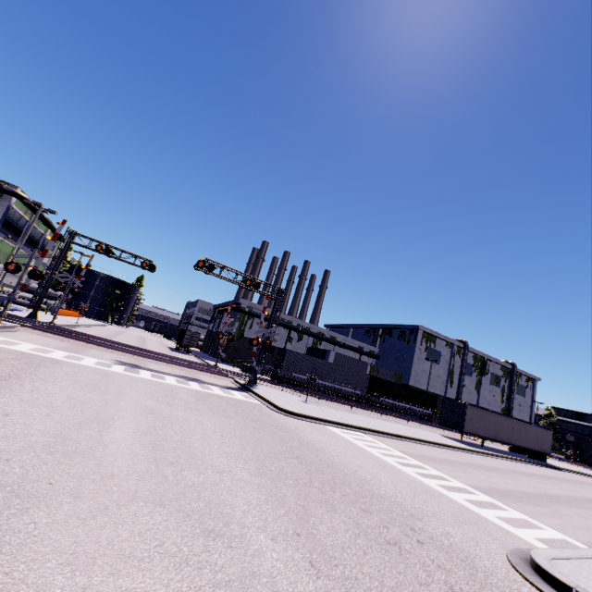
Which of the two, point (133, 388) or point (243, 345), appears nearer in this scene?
point (133, 388)

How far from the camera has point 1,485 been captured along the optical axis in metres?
4.14

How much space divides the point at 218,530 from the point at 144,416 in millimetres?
5655

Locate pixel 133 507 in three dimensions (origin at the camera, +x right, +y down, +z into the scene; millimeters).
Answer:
(-2464, 3208, 4492)

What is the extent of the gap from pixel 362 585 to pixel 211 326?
65.3 metres

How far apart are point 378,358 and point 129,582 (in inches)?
2398

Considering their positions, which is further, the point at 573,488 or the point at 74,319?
the point at 74,319

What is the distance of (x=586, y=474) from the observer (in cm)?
3369

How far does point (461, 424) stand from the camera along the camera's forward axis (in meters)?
28.4

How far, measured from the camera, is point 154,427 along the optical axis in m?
8.30

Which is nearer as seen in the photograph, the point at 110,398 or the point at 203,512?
the point at 203,512

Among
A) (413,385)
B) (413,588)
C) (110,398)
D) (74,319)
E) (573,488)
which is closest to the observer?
(413,588)

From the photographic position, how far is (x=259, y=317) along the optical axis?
4956 centimetres

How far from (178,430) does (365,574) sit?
6.13m

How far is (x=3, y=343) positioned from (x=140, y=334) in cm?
6106

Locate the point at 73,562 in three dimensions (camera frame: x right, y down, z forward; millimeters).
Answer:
(-2428, 2912, 3230)

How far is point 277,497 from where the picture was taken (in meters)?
6.21

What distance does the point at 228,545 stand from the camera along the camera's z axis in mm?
4250

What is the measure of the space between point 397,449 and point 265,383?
626 inches

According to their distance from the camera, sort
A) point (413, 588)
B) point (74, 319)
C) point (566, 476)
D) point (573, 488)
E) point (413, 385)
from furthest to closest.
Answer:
1. point (413, 385)
2. point (74, 319)
3. point (566, 476)
4. point (573, 488)
5. point (413, 588)

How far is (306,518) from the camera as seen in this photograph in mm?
5676

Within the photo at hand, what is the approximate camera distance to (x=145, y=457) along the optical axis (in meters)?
6.29

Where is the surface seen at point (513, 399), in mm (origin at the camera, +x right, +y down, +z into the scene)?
(46180, 21864, 62750)
